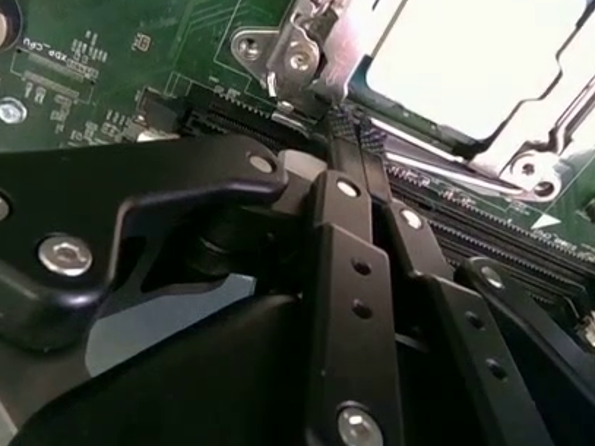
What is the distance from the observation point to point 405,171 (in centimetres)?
16.6

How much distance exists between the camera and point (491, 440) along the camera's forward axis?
2.79 inches

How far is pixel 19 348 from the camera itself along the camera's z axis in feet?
0.233

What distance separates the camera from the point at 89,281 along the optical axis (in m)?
0.071

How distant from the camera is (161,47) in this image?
147 mm

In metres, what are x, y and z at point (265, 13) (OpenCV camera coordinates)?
(-0.008, -0.052, 0.142)

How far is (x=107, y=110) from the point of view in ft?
0.520

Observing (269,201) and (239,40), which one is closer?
(269,201)

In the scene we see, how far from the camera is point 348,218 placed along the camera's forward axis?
0.353 feet

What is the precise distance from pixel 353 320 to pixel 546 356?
4.3 cm

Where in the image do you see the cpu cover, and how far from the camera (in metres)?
(585,110), 0.149 metres

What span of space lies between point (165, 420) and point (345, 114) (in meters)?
0.105

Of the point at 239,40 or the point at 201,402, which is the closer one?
the point at 201,402

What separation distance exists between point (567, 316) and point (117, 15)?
0.163 m

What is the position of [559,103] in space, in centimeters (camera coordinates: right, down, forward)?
(6.7, -3.1, 14.7)

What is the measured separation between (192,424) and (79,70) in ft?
0.384

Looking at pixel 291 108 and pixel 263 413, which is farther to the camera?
pixel 291 108

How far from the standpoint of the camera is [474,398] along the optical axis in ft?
0.252
